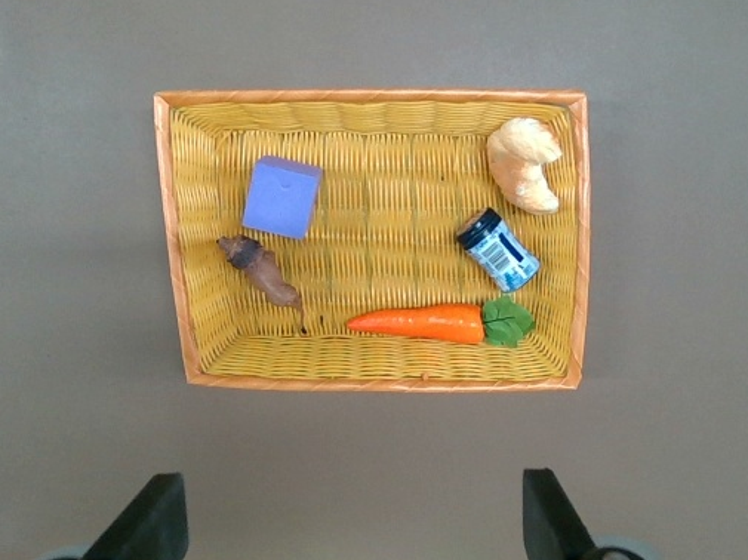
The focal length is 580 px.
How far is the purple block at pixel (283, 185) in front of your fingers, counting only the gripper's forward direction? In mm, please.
Approximately 378mm.
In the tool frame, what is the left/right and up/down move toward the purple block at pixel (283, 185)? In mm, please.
Left: 88mm, then up: 95mm.
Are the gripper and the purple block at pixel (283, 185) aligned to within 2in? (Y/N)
N
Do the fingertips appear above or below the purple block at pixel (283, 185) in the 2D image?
Below.
